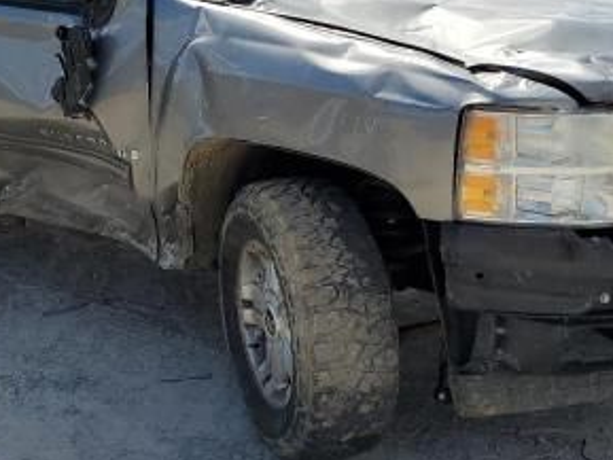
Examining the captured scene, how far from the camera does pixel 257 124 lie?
3.18 m

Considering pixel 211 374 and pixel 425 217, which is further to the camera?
pixel 211 374

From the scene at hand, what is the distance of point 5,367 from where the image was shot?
13.3ft

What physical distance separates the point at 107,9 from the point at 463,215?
4.66ft

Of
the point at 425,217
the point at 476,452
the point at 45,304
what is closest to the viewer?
the point at 425,217

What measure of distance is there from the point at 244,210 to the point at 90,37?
0.81 metres

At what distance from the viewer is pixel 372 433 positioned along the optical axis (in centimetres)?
327

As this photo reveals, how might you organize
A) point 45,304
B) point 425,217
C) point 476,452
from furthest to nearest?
1. point 45,304
2. point 476,452
3. point 425,217

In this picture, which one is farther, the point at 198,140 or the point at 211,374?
the point at 211,374

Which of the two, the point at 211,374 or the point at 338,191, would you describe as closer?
the point at 338,191

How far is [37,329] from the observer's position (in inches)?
174

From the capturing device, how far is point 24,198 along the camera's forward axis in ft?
13.3

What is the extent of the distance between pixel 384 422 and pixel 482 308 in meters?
0.56

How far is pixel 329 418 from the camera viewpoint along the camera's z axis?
125 inches

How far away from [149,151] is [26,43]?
0.66 meters

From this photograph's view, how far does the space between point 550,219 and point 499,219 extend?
12 cm

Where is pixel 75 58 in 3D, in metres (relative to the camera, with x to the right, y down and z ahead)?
(-0.75, -0.56, 3.56)

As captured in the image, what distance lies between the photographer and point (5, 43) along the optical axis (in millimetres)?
3824

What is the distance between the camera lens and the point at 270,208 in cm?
322

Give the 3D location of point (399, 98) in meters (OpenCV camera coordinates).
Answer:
(0.23, -0.33, 2.88)

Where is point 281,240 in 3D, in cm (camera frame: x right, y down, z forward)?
(-7, 3, 317)

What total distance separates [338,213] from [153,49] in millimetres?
799

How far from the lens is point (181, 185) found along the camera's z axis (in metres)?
3.49
